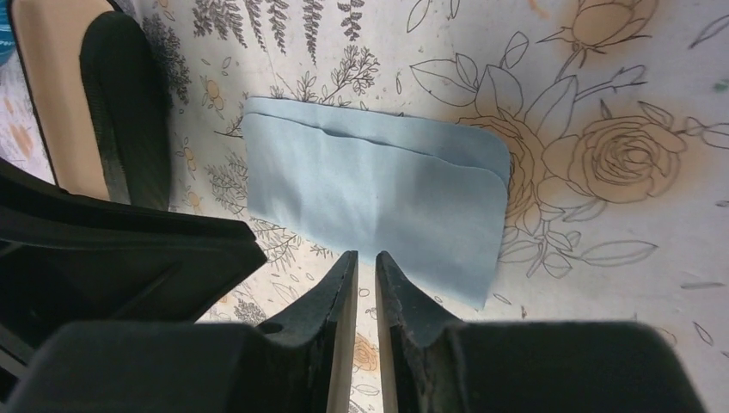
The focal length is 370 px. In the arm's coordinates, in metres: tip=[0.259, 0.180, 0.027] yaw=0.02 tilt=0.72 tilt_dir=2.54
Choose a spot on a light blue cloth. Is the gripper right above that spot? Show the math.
Light blue cloth: pixel (363, 193)
Going straight down, the gripper lands at: (397, 231)
Gap right in the picture ≈ -0.018 m
Gap up in the picture ≈ 0.014 m
Picture right, in the arm's axes = (cos(yaw), sin(yaw)) = (cos(0.02), sin(0.02)) = (1.000, 0.020)
Picture up, in the arm's axes = (-sin(yaw), cos(yaw)) = (-0.020, 1.000)
Move = gap right * picture right + gap up * picture up = -0.018 * (1.000, 0.020) + 0.014 * (-0.020, 1.000) = (-0.018, 0.014) m
Goal = tip + move = (0.259, 0.180) + (-0.018, 0.014) = (0.241, 0.194) m
Distance to move = sqrt((-0.018)^2 + 0.014^2) = 0.023 m
Lined up (within 0.02 m)? 0.023 >= 0.02, so no
